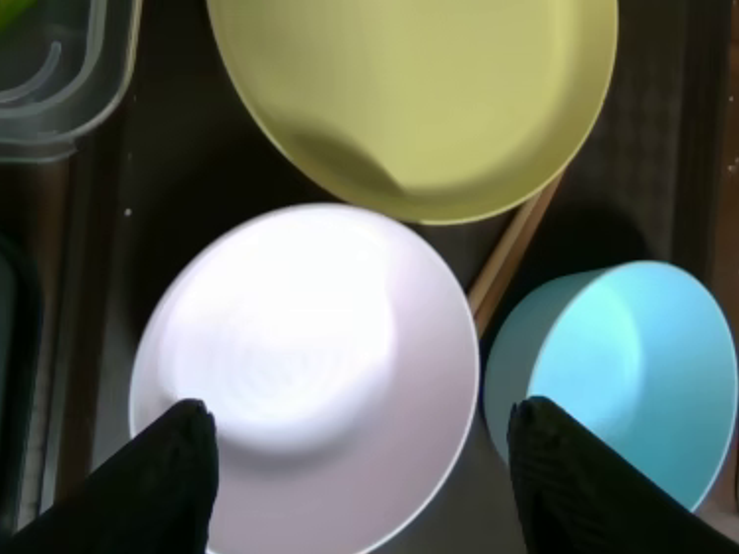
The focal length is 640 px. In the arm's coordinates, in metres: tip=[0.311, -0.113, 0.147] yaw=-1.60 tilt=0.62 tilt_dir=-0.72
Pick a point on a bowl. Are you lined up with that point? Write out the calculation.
Bowl: at (613, 344)
Spot straight below the gripper: (190, 308)
Error right in the image: about 0.207 m
Error up in the image: about -0.030 m
Image right, in the arm's axes = (cos(yaw), sin(yaw)) = (cos(-1.60), sin(-1.60)) = (-0.029, -1.000)
Image up, in the arm's axes = (-sin(yaw), cos(yaw)) = (1.000, -0.029)
Move = error right * image right + error up * image up = 0.207 * (-0.029, -1.000) + (-0.030) * (1.000, -0.029) = (-0.036, -0.206) m
New position = tip + move = (0.311, -0.113) + (-0.036, -0.206) = (0.275, -0.319) m
Distance to move = sqrt((-0.036)^2 + (-0.206)^2) = 0.209 m
Lined up (within 0.02 m)? 0.209 >= 0.02, so no
